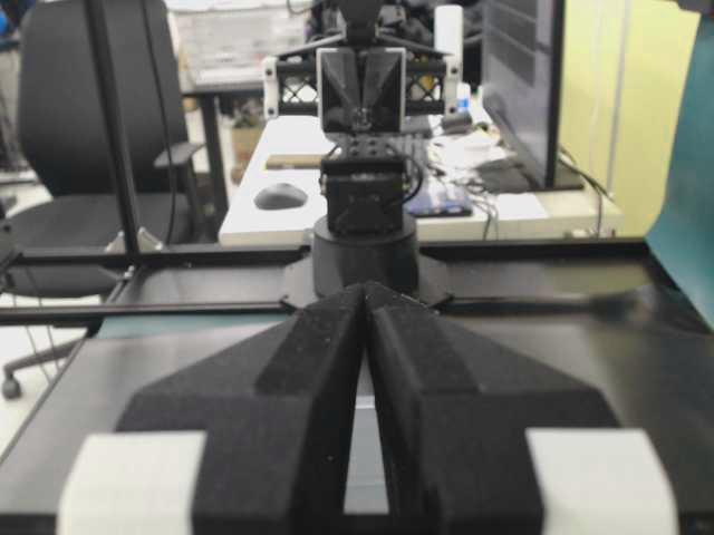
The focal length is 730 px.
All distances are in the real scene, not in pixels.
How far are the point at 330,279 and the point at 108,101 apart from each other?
1.167 feet

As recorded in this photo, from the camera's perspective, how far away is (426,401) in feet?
0.274

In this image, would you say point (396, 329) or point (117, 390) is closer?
point (396, 329)

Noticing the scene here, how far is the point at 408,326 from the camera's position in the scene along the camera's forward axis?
0.117 metres

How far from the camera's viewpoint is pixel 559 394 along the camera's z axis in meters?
0.083

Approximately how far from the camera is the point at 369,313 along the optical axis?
13.7cm

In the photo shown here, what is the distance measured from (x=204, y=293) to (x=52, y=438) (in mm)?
277

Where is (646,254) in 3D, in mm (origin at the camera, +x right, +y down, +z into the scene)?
(363, -29, 895)

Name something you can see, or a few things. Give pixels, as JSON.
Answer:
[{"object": "chair", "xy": [89, 124]}]

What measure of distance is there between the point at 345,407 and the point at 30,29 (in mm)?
2029

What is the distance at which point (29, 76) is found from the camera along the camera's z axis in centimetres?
189.0

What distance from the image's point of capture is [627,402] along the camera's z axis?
63.1 cm

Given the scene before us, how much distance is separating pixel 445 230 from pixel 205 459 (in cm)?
106.1

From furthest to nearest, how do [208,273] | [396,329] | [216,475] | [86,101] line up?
[86,101]
[208,273]
[396,329]
[216,475]

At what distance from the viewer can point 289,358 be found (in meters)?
0.101

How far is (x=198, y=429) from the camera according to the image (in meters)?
0.080

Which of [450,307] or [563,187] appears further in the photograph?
[563,187]

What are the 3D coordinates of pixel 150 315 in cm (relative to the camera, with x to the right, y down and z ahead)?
(-22.4, 4.2, 80.2)
